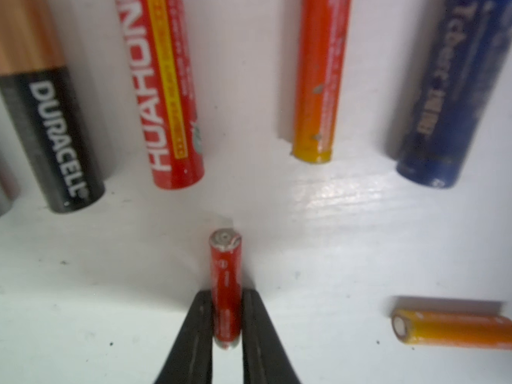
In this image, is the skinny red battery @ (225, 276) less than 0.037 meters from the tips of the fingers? yes
